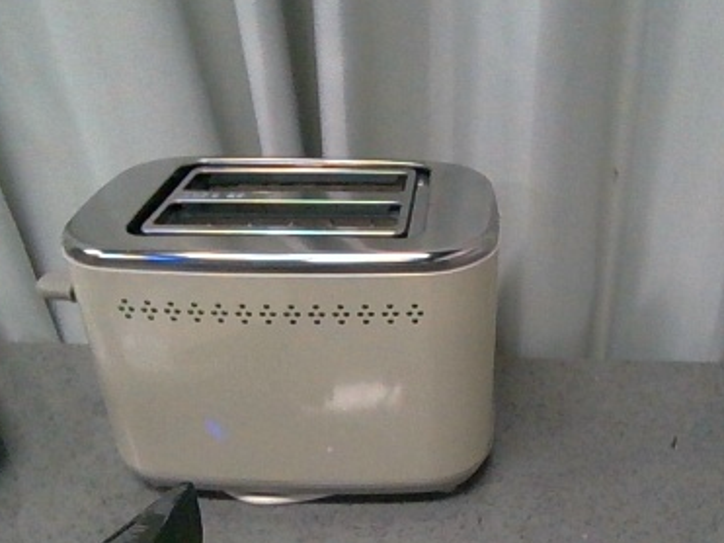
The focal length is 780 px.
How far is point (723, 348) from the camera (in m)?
0.650
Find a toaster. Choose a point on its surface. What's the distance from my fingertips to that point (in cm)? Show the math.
Where the fingertips would meet: pixel (501, 504), depth ≈ 10.0 cm
Toaster: pixel (289, 315), depth ≈ 42.3 cm
Forward = object depth - fingertip depth = 42.3 - 10.0 = 32.3 cm
Right of the fingertips ≈ -9.0 cm
Down from the fingertips ≈ -3.0 cm
Total distance = sqrt(forward^2 + right^2 + down^2) = sqrt(32.3^2 + (-9.0)^2 + (-3.0)^2) = 33.7 cm
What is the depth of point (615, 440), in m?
0.562
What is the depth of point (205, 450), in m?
0.480
